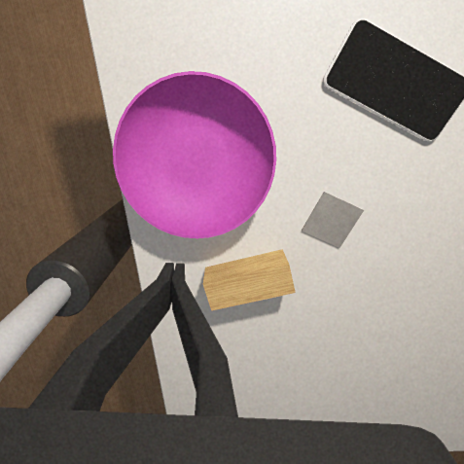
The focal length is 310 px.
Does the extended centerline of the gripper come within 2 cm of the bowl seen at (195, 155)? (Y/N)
N
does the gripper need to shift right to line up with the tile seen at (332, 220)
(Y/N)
Y
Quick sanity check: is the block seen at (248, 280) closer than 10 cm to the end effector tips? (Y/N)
N
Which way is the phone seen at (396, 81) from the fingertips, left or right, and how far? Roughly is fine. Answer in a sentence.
Lining my fingers up with the phone seen at (396, 81) takes a sideways move of 22 cm right.
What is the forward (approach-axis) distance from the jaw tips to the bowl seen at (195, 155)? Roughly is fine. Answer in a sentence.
Along where the gripper points, the separation between its tips and the bowl seen at (195, 155) is 24 cm.
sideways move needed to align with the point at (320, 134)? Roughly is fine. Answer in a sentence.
To be in line with the point at (320, 134), the fingertips should slide 15 cm right.
